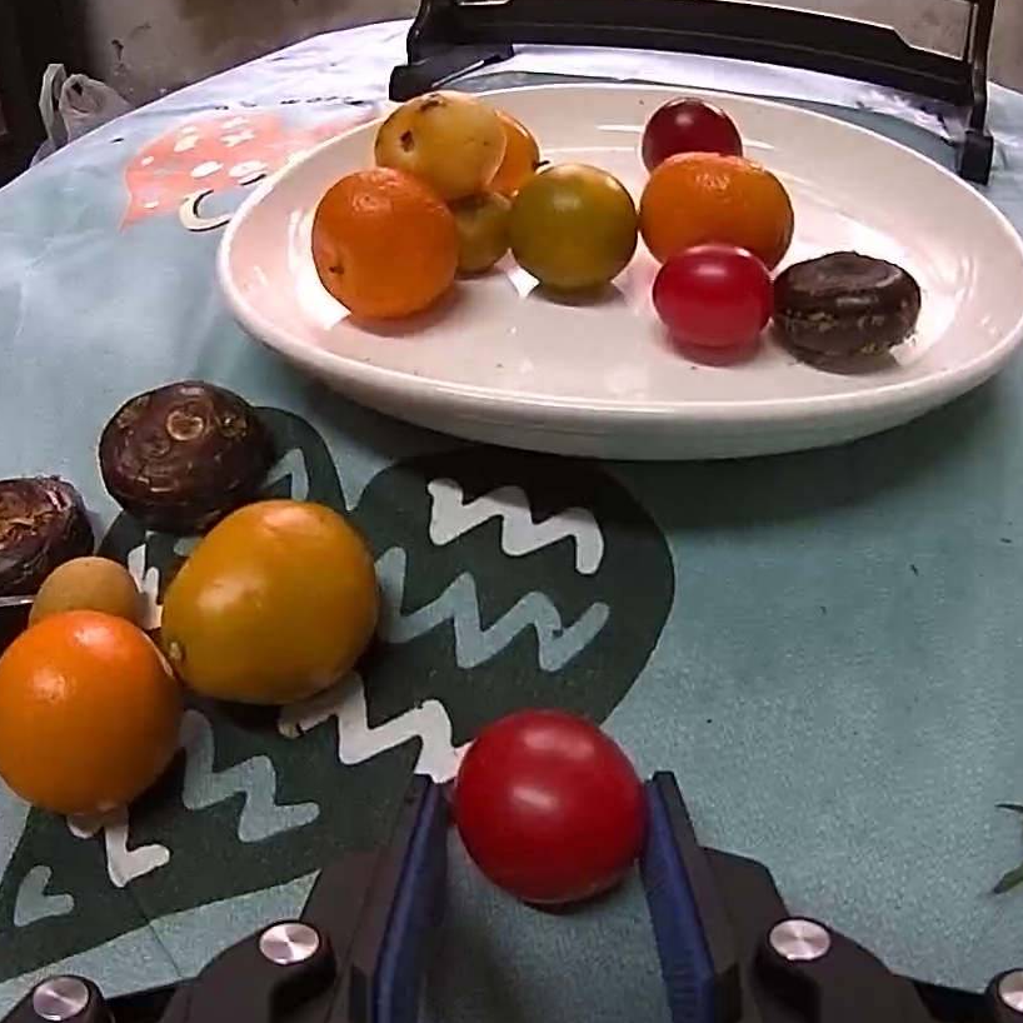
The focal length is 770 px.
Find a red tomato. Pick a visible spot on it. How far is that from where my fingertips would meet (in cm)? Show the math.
Where the fingertips would meet: at (551, 814), depth ~ 12.9 cm
Red tomato: at (550, 799), depth ~ 10.7 cm
Forward = object depth - fingertip depth = 10.7 - 12.9 = -2.2 cm
Right of the fingertips ~ 0.0 cm
Down from the fingertips ~ -0.9 cm
Total distance = sqrt(forward**2 + right**2 + down**2) = sqrt((-2.2)**2 + 0.0**2 + (-0.9)**2) = 2.4 cm
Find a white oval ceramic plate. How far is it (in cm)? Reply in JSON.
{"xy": [508, 364], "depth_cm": 19.5}
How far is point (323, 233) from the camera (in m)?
0.19
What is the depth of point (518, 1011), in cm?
10.7
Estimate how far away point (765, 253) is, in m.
0.19
